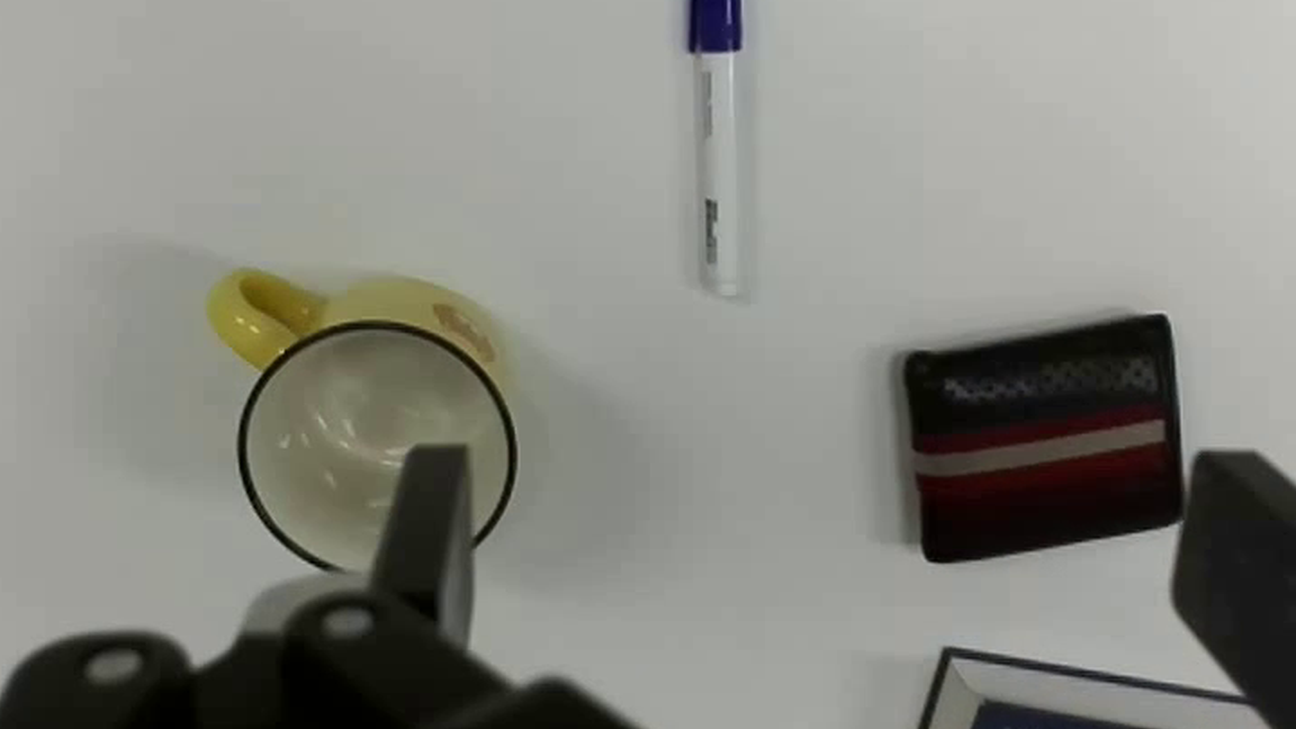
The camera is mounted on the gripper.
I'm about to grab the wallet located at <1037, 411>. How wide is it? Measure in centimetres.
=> 10.7cm.
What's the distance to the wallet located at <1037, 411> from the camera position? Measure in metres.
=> 0.528m.
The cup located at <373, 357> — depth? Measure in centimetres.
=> 50.5cm.
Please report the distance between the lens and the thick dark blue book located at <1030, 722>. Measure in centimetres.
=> 54.0cm.
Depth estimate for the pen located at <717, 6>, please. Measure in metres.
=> 0.486m.
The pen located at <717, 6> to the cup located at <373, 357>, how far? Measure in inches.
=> 7.3in.
